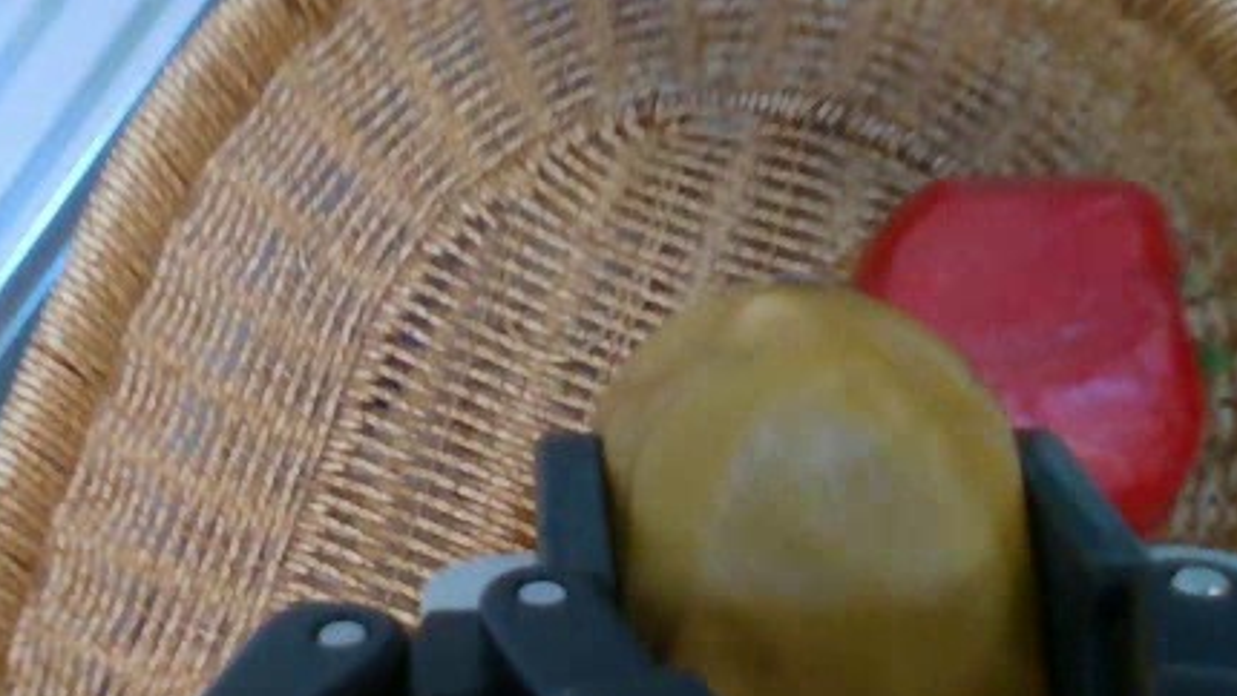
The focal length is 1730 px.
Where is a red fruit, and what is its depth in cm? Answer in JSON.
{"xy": [1054, 314], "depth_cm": 32.5}
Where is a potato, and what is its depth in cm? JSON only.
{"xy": [824, 545], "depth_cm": 15.3}
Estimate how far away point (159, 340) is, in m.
0.388
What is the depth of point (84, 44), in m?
0.490
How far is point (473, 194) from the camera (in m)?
0.427
